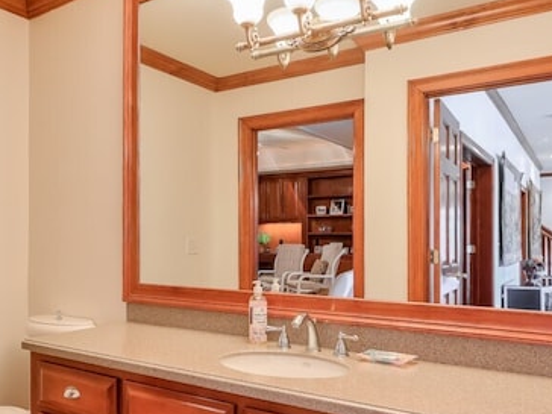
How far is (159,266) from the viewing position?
7.50 ft

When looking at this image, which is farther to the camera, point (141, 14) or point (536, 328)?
point (141, 14)

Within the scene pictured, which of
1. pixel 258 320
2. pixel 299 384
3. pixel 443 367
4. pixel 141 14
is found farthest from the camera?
pixel 141 14

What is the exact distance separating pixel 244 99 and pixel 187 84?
0.32 m

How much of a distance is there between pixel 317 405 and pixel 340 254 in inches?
28.9

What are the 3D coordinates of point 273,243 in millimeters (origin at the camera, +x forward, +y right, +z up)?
(2068, -14, -144)

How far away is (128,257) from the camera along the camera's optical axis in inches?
91.9

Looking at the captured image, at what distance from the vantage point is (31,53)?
278cm

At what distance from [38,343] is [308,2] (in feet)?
5.17

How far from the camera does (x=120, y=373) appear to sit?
5.31 ft

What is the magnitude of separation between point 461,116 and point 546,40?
0.29 metres

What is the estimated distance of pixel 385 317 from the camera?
1766mm

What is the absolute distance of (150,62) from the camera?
238cm

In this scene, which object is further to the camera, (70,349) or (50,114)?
(50,114)

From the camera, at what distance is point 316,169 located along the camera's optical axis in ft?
6.51

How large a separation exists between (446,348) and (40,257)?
205 cm

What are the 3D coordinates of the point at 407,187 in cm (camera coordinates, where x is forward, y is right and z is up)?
(182, 42, 6)

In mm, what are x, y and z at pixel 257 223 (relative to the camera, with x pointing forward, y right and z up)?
(2123, -82, -69)

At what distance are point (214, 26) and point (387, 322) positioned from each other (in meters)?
1.38

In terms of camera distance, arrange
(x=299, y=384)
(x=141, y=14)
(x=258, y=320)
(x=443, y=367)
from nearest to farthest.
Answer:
1. (x=299, y=384)
2. (x=443, y=367)
3. (x=258, y=320)
4. (x=141, y=14)

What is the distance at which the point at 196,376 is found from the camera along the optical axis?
1443 mm

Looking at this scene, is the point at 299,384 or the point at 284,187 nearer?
the point at 299,384

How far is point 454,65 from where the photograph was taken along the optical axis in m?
1.76
